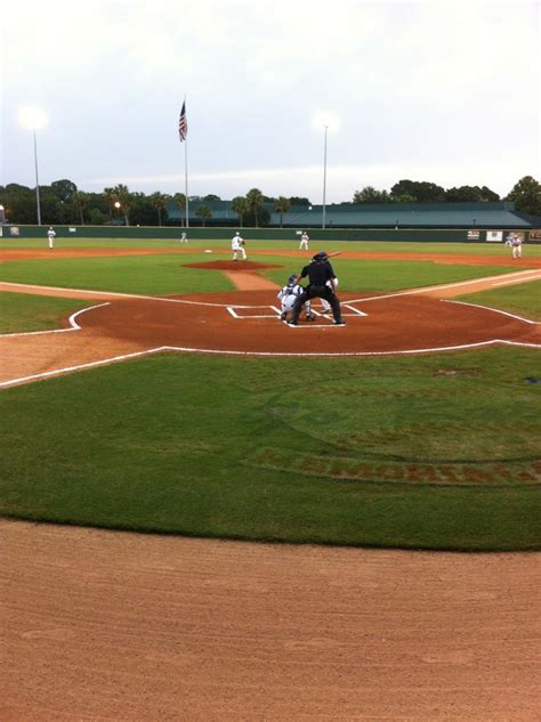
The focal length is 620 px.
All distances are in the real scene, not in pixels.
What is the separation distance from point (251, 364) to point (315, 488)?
17.4 feet

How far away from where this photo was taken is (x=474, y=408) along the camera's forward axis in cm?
834

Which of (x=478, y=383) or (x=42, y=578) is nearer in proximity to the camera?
(x=42, y=578)

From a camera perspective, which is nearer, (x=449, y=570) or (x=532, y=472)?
(x=449, y=570)

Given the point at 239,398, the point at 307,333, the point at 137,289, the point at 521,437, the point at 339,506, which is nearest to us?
the point at 339,506

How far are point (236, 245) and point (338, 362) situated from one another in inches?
941

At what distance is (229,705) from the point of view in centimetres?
330

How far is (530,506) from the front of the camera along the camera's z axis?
5.54 m

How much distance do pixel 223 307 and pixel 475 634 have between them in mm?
14897

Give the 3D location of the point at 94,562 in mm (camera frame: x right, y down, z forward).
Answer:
(-1340, 1535, 4703)

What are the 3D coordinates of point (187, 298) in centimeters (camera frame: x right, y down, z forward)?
(-269, -204, 2011)

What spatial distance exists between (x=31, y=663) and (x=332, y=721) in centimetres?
177

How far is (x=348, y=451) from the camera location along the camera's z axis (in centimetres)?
685

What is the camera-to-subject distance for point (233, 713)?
128 inches

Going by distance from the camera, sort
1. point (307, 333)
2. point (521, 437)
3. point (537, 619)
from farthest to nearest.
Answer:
point (307, 333)
point (521, 437)
point (537, 619)

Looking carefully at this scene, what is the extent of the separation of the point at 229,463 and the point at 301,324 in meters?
9.15

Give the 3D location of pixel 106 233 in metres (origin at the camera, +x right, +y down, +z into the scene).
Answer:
(-19.47, -15.19, 73.56)

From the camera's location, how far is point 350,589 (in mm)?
4379

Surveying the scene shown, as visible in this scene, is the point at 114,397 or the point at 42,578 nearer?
the point at 42,578

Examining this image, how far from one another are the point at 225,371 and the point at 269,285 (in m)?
14.2

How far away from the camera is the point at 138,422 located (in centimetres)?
770

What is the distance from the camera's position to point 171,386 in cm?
943

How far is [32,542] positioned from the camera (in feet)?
16.3
